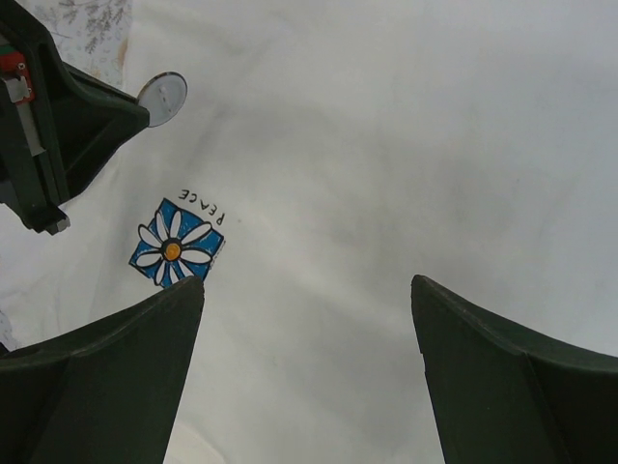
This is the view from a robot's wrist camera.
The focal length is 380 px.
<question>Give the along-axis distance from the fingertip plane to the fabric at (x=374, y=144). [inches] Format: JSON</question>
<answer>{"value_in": 5.2}</answer>
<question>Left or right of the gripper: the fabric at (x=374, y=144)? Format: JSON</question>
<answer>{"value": "right"}</answer>
